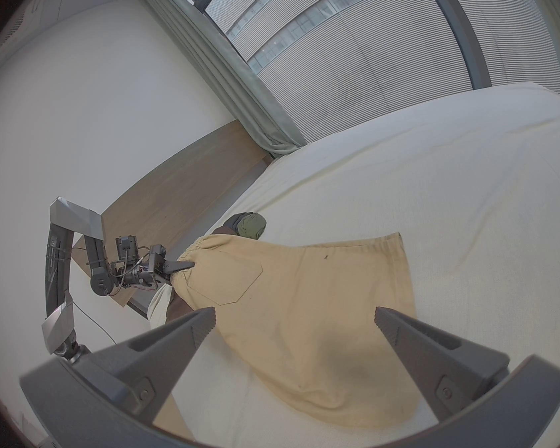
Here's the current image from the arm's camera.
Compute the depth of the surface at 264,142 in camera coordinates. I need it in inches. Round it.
50 in.
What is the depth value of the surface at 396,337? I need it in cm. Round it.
6 cm.
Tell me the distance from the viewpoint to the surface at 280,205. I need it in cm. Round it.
63 cm.
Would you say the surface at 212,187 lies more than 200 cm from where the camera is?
Nope.
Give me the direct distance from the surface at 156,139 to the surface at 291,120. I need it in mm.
939 mm.
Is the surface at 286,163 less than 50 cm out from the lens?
Nope.
